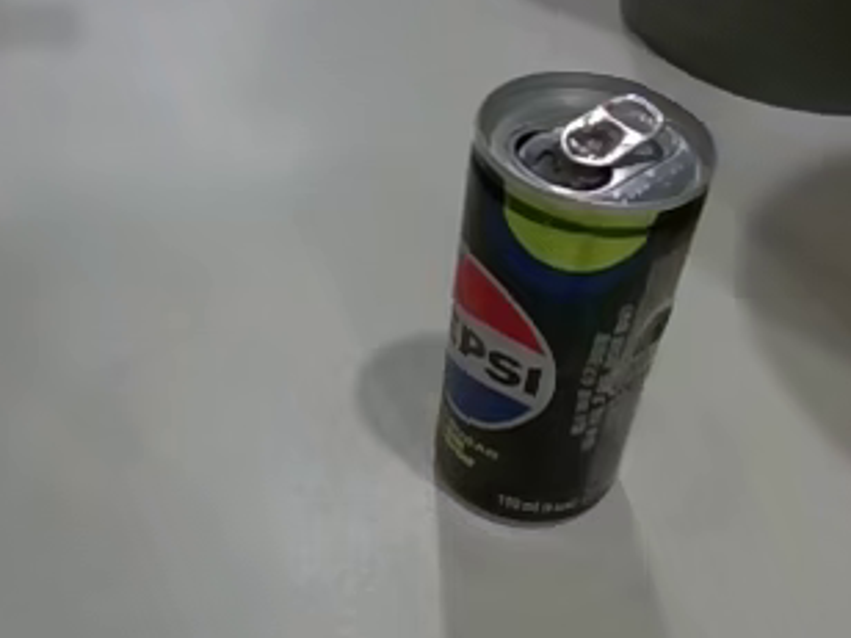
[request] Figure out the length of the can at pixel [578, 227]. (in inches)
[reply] 4.3
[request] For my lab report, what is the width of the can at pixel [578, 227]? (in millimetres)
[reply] 48
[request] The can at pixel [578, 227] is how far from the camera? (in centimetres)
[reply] 21.6
